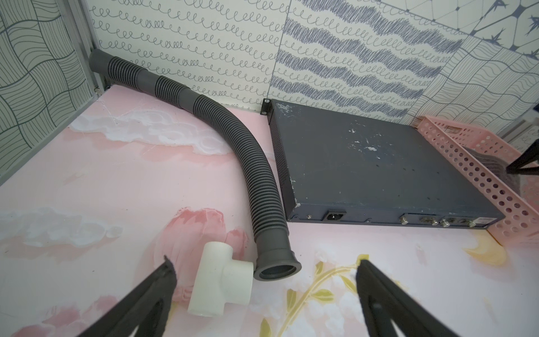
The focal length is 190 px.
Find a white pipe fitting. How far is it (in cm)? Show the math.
Position in the image: (223, 281)
Edge pixels: (196, 275), (251, 289)
Size in the image = √((251 - 196)² + (289 - 275)²) = 57 px
True size ≈ 5.9 cm
Depth = focal length × true size / size in the image = 190 × 5.9 / 57 = 19.7 cm
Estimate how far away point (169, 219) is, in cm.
25.6
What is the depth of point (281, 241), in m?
0.22
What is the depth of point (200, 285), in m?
0.19
